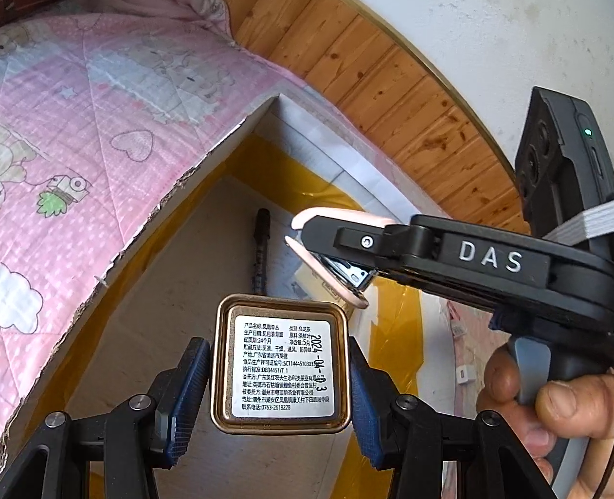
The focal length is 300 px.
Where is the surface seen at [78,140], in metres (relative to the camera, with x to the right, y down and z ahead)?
(-0.221, -0.114, 0.219)

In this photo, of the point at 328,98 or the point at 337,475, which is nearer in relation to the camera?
the point at 337,475

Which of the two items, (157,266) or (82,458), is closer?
(82,458)

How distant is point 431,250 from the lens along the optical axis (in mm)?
90

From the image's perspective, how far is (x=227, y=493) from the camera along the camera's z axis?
0.163 metres

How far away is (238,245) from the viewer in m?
0.280

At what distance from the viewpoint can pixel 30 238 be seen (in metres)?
0.158

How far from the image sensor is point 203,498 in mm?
151

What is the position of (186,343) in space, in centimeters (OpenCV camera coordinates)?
(-9.0, 7.2, 20.7)

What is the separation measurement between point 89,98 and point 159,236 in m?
0.248

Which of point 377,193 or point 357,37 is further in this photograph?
point 357,37

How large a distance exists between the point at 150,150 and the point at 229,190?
96mm

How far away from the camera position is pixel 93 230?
0.198 meters

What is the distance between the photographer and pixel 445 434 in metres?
0.066

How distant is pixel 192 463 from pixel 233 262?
176 mm

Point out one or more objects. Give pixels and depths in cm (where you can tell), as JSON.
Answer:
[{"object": "small square tin", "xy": [281, 364], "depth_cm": 9.1}, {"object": "pink quilt", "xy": [32, 148], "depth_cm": 18.2}, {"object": "pink stapler", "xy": [328, 271], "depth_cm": 14.9}, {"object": "black marker", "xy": [261, 255], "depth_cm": 27.8}, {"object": "white cardboard box", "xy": [197, 177]}]

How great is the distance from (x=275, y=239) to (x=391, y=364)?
0.173 m

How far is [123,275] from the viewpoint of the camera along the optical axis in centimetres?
12.6
